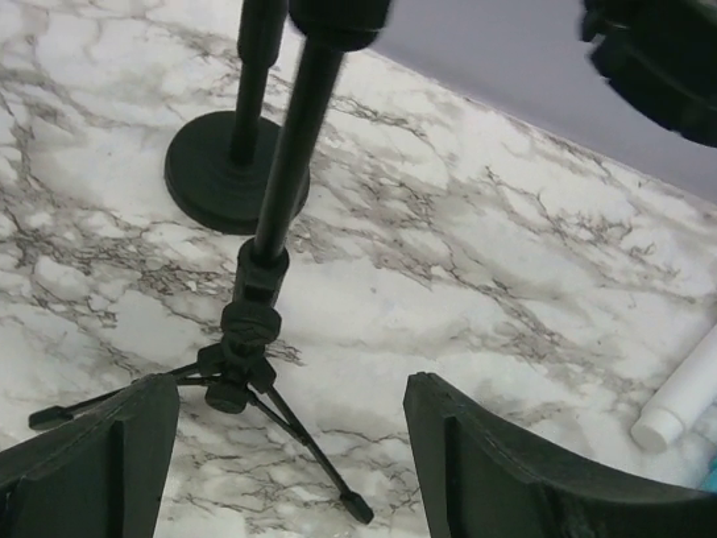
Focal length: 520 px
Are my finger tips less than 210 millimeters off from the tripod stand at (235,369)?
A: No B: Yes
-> B
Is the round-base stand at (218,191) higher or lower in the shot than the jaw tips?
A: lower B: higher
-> B
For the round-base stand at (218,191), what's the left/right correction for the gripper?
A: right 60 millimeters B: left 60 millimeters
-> B
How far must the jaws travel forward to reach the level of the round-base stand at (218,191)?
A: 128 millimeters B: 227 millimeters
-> B
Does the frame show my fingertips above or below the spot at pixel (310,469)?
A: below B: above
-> B
